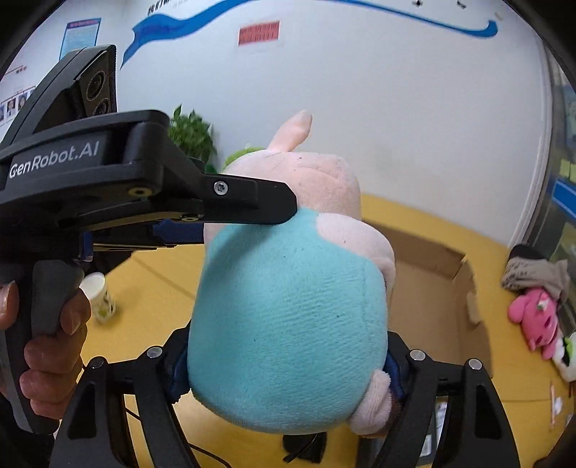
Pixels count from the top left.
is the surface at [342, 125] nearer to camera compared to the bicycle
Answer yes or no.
Not in the image.
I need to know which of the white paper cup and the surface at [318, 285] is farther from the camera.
The white paper cup.
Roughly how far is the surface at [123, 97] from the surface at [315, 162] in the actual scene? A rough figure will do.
1870 mm.
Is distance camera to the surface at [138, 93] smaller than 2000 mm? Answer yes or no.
Yes.
